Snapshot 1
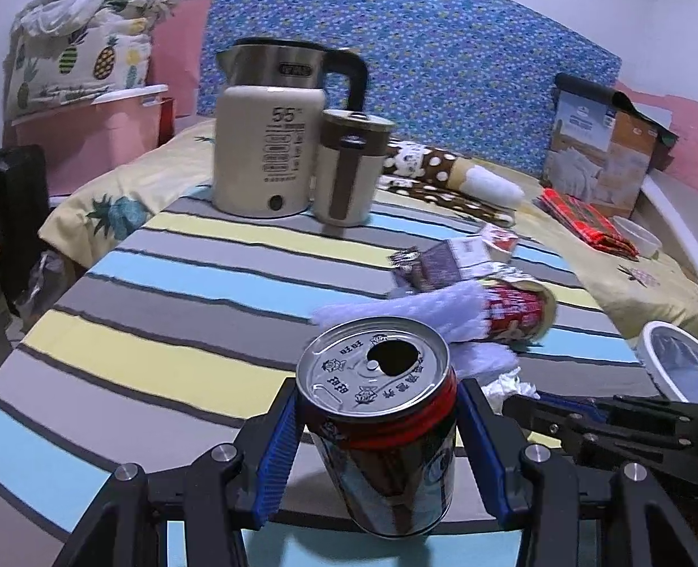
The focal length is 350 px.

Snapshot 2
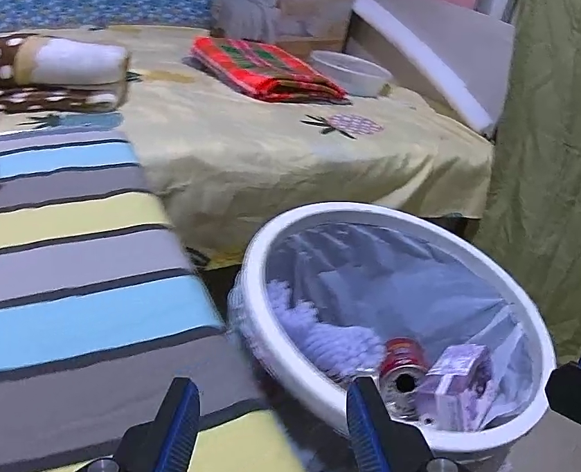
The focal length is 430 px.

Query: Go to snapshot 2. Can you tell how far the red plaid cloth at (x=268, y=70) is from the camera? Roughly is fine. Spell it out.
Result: Eighty-nine centimetres
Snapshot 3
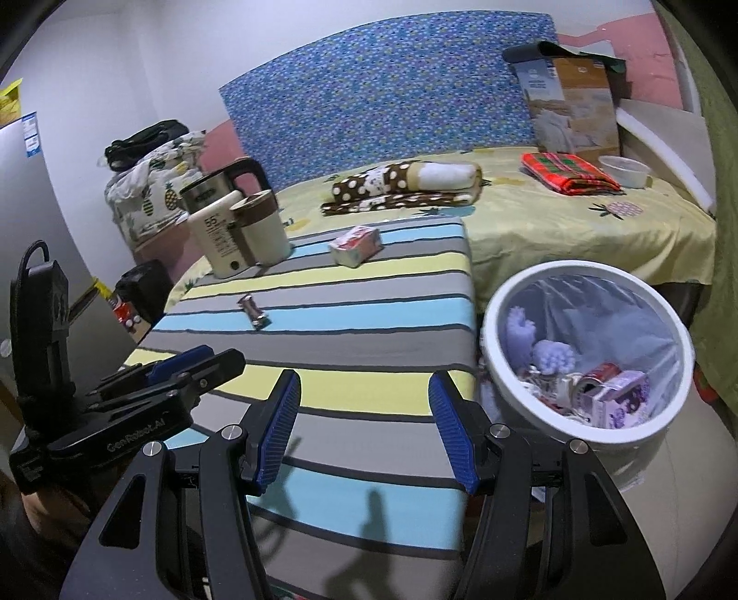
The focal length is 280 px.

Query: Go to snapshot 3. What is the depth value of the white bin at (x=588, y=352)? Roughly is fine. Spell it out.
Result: Twenty-nine centimetres
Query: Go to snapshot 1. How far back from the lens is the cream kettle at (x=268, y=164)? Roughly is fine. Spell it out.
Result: Thirty-eight centimetres
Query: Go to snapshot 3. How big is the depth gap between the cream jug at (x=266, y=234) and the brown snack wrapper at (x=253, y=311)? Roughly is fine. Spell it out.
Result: Eleven centimetres
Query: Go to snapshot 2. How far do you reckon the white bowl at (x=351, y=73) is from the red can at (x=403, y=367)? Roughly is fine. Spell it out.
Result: Ninety-four centimetres
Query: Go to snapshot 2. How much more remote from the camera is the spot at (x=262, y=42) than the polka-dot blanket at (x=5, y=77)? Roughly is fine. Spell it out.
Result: Sixty-two centimetres
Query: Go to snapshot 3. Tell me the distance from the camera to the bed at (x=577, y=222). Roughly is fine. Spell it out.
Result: Forty-nine centimetres
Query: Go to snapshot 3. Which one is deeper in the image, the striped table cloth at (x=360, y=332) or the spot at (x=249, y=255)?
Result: The spot at (x=249, y=255)
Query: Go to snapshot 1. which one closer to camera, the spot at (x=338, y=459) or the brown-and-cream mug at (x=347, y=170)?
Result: The spot at (x=338, y=459)
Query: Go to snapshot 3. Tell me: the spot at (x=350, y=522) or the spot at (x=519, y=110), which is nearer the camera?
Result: The spot at (x=350, y=522)
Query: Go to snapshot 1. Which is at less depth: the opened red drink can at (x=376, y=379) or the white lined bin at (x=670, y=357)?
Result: The opened red drink can
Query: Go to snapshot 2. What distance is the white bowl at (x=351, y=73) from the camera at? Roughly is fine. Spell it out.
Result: One hundred seven centimetres
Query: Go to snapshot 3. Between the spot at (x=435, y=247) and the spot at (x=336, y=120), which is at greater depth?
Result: The spot at (x=336, y=120)
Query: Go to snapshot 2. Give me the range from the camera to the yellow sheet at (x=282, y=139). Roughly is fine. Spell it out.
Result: Sixty-nine centimetres
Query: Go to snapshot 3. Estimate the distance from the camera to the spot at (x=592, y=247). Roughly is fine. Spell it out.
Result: Forty-six centimetres
